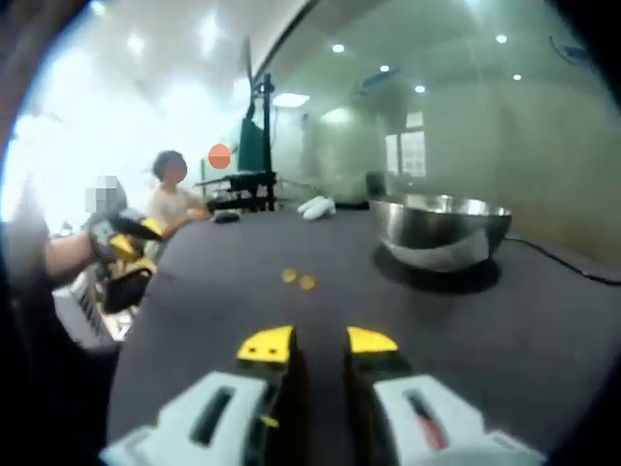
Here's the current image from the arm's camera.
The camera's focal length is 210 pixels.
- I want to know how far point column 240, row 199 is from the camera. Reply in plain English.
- Estimated at 179.7 cm.
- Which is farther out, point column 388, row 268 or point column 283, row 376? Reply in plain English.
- Point column 388, row 268 lies farther out.
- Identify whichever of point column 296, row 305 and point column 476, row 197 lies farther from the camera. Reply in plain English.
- It would be point column 476, row 197.
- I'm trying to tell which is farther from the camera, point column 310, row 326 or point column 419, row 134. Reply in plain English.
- It's point column 419, row 134.
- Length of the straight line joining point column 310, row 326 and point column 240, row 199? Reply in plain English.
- Roughly 183.7 cm.
